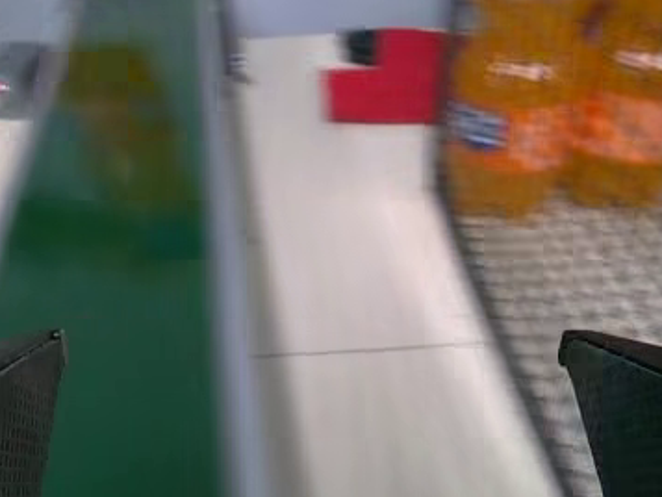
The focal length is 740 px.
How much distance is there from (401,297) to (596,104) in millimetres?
138

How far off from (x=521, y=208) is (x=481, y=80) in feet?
0.244

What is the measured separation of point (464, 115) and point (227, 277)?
0.592ft

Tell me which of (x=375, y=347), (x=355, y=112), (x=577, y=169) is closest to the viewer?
(x=375, y=347)

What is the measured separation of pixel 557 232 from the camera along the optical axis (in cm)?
40.7

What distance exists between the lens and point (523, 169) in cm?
38.7

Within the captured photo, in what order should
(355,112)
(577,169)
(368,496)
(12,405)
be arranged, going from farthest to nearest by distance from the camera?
(355,112)
(577,169)
(368,496)
(12,405)

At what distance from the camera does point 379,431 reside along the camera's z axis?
295mm

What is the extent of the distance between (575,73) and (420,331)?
0.148m

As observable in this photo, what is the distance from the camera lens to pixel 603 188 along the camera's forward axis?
40.6 cm

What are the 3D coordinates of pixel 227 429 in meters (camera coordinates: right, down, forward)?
(-0.029, 0.050, 0.199)

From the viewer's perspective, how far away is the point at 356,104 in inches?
20.63

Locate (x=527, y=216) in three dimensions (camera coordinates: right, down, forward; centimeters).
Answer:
(10.5, -1.7, 41.1)

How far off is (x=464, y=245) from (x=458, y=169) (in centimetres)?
4.1

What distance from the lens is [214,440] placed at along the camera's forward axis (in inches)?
7.69

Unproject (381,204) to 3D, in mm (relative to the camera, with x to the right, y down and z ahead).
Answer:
(28, -25, 430)

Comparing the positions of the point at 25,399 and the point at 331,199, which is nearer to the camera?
the point at 25,399

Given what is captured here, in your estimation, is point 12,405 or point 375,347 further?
point 375,347

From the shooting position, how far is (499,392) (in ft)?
1.024

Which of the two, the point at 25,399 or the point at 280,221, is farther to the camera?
the point at 280,221

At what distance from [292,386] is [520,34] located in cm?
19.5

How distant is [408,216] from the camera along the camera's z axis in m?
0.421

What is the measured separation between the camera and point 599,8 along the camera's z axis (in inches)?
14.47
